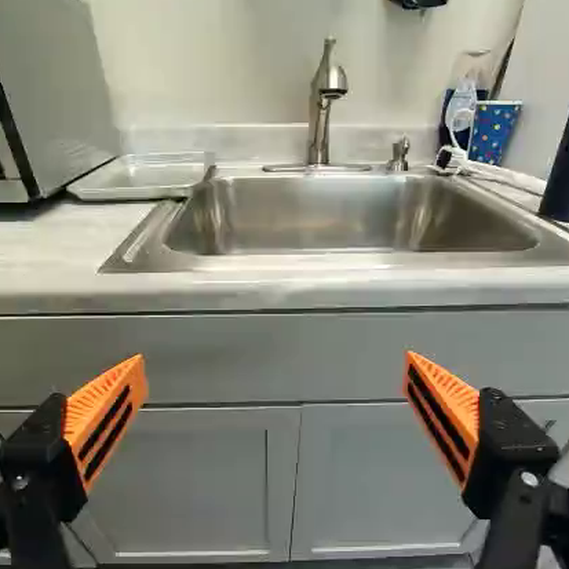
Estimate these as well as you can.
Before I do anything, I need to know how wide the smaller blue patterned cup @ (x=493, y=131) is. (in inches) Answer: 3.2 in
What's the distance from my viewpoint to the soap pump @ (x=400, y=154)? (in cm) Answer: 76.8 cm
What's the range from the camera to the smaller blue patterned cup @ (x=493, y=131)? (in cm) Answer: 68.8 cm
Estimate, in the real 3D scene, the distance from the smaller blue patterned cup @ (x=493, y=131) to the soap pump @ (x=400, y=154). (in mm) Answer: 188 mm
